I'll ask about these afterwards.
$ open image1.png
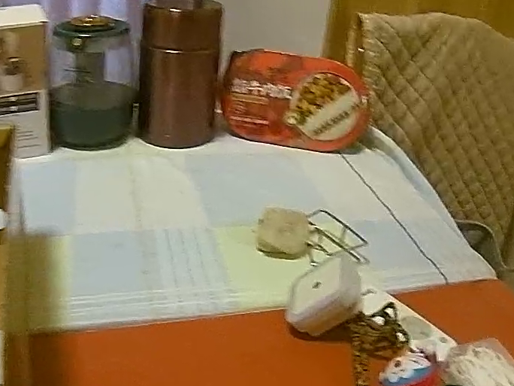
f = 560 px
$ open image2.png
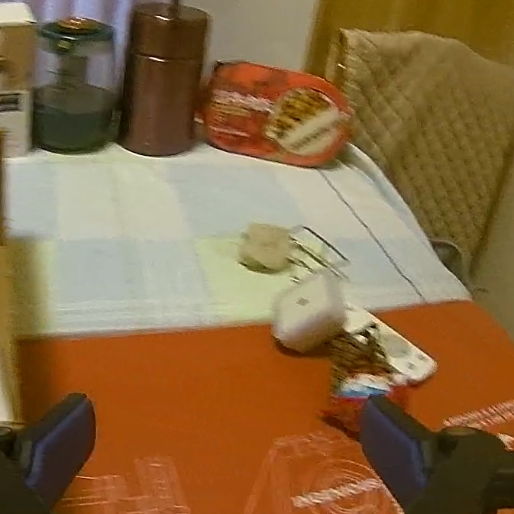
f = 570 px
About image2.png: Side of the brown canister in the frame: left.
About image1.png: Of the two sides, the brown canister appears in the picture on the left.
